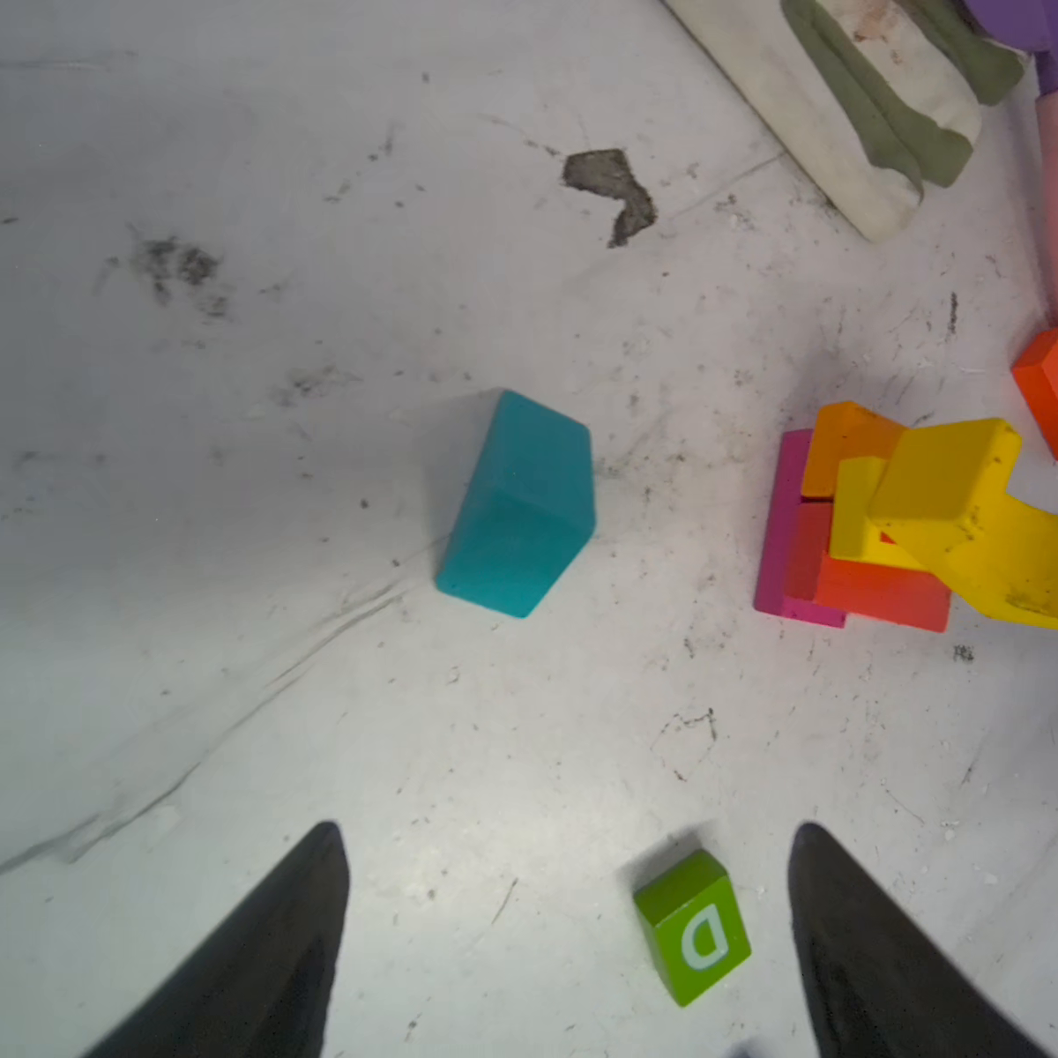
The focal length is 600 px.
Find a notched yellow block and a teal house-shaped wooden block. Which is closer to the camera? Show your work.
Notched yellow block: pixel (857, 538), depth ≈ 17.2 cm
Teal house-shaped wooden block: pixel (528, 509), depth ≈ 14.9 cm
Comparison: 14.9 < 17.2
Closer to the camera: teal house-shaped wooden block
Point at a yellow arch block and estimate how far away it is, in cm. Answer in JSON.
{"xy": [1022, 560], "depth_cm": 16.5}
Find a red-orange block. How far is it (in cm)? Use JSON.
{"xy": [1051, 372], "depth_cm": 24.9}
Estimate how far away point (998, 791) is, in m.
0.263
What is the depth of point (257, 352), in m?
0.151
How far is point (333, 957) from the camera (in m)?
0.090
